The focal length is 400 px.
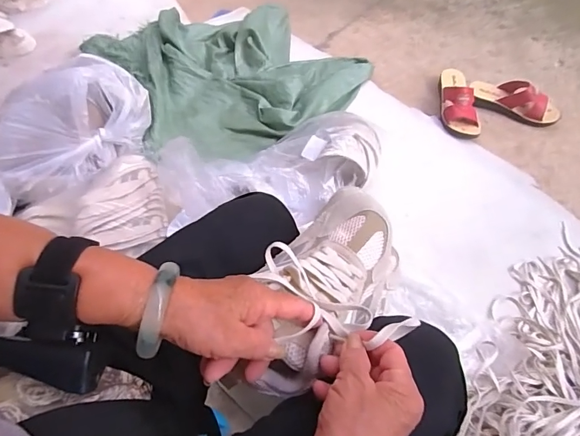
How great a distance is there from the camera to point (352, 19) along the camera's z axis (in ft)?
4.214

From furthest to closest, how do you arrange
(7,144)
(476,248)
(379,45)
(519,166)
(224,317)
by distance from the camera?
(379,45), (519,166), (476,248), (7,144), (224,317)

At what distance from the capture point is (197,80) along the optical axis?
1118mm

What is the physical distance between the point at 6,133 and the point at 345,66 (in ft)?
2.686

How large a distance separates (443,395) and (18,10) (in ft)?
5.445

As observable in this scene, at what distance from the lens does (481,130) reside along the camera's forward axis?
3.358 ft

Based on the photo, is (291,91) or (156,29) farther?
(156,29)

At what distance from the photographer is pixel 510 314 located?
79.7 cm

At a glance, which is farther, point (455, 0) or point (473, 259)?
point (455, 0)

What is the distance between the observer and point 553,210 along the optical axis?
0.910 metres

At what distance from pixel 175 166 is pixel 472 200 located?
0.675 m

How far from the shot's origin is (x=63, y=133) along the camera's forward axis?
2.606 feet

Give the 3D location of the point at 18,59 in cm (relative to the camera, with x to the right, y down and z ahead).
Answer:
(-83.6, -48.7, 123.2)

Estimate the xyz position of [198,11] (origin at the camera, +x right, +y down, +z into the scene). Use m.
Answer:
(-0.299, -0.672, 1.308)

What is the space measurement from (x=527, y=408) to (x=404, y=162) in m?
0.560

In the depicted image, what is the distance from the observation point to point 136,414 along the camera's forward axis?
298 mm

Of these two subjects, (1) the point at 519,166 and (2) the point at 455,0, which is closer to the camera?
(1) the point at 519,166

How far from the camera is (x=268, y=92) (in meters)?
1.038

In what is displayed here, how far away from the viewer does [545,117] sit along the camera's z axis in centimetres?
102.8

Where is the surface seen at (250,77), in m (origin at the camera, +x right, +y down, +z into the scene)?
(-0.105, -0.377, 1.077)

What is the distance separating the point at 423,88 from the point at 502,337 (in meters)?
0.693

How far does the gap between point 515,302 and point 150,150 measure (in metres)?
0.836

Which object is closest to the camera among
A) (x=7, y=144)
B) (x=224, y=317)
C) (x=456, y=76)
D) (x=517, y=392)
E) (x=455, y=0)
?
(x=224, y=317)
